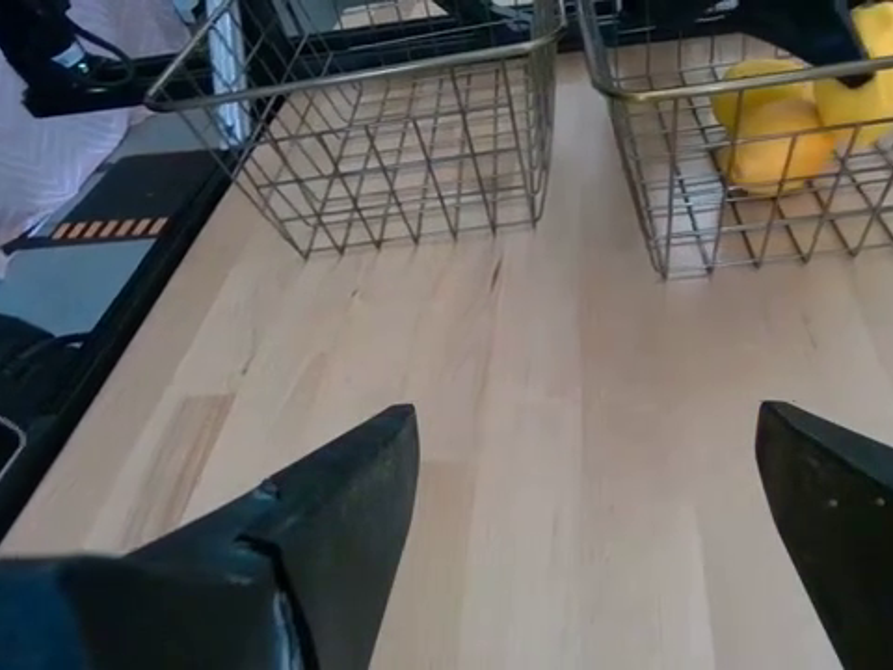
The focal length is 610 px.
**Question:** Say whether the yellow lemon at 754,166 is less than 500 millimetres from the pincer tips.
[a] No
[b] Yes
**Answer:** b

